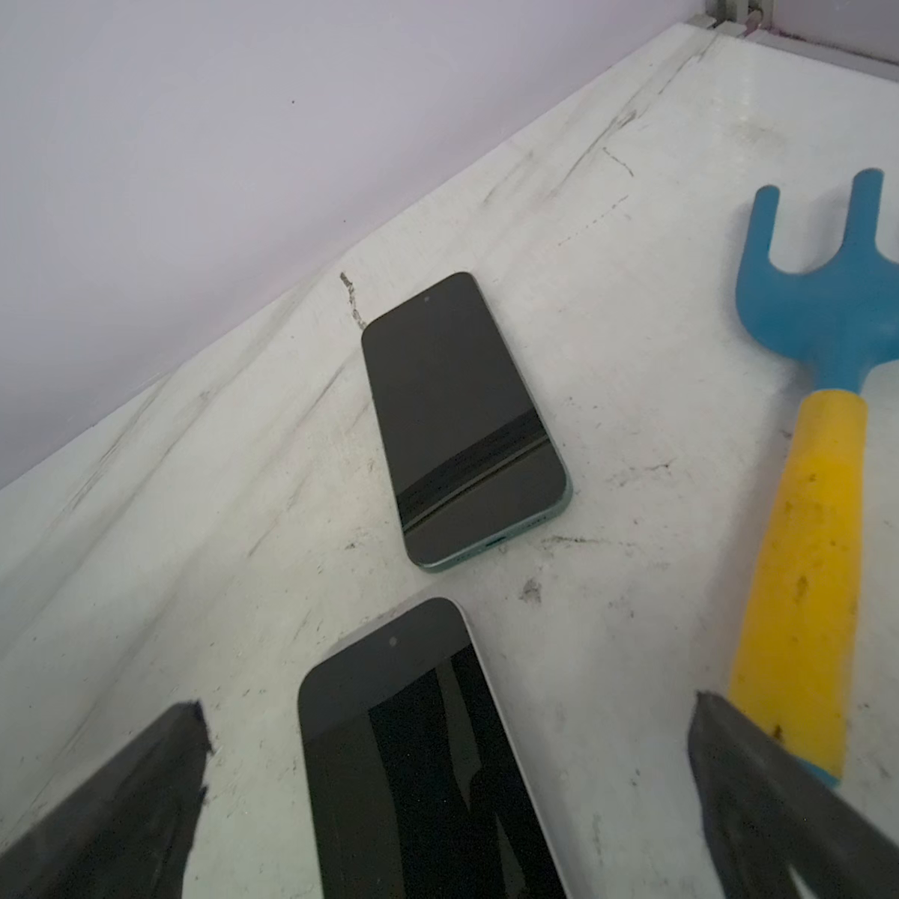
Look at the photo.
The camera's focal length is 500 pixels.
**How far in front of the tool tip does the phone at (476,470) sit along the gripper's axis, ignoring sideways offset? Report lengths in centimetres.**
12.2 cm

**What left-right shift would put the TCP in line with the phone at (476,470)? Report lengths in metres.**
Right 0.014 m

